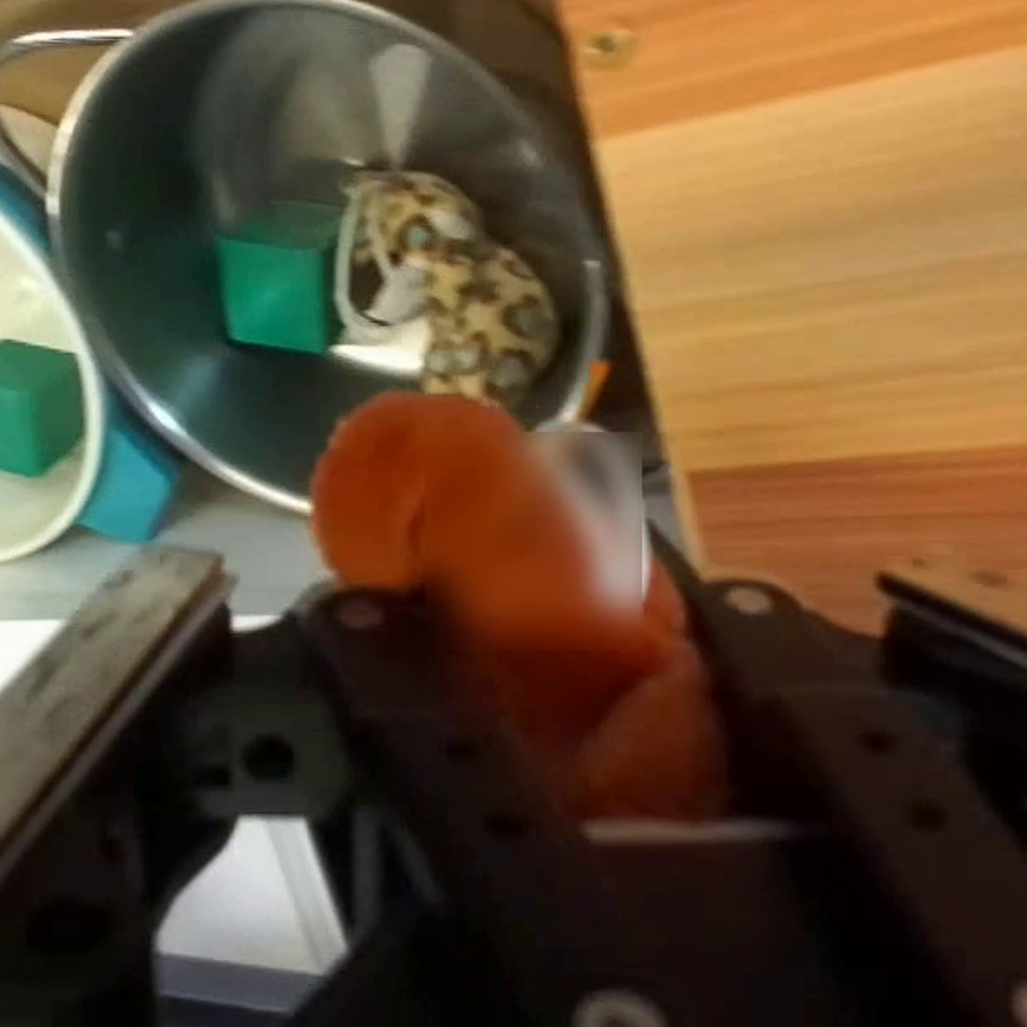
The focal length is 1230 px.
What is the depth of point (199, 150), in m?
0.307
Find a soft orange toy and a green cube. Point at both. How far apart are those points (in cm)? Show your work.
Soft orange toy: pixel (441, 516), depth ≈ 13.6 cm
Green cube: pixel (15, 385), depth ≈ 35.9 cm
Offset across the image ≈ 10.9 cm
Depth offset = 35.9 - 13.6 = 22.3 cm
Straight-line distance = √(offset across the image² + depth offset²) = √(10.9² + 22.3²) = 24.8 cm
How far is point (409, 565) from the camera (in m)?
0.135
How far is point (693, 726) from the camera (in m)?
0.122
